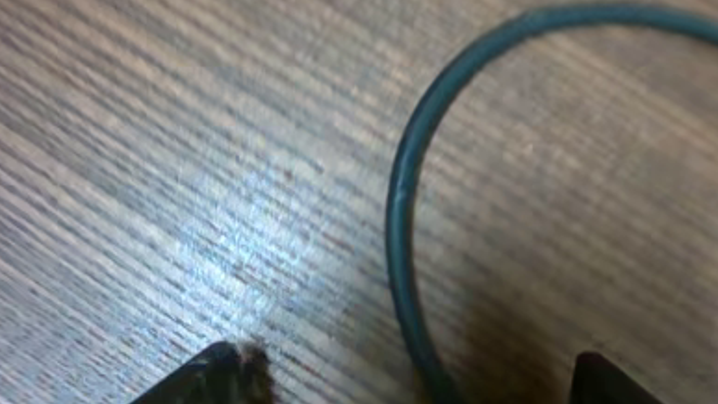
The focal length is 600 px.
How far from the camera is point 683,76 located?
0.380ft

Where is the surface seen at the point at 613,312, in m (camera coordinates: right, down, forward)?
(0.047, 0.020, 0.109)

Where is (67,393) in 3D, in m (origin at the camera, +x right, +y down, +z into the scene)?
(-0.049, 0.033, 0.110)

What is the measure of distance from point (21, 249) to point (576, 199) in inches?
4.03

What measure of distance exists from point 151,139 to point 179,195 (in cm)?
1.2

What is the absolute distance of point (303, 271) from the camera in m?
0.112

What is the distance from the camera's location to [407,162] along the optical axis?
113 mm

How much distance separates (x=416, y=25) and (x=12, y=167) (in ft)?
0.266

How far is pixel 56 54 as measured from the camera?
12.0 centimetres

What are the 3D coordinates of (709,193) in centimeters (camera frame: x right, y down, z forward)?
(6.9, -0.2, 11.2)

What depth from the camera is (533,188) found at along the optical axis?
0.371 feet

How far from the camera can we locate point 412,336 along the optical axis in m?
0.108

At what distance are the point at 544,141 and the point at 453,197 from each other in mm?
21

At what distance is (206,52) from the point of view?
4.71 inches

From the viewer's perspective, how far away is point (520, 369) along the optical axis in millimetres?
108

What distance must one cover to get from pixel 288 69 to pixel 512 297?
0.061m

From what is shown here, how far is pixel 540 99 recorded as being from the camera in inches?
4.57
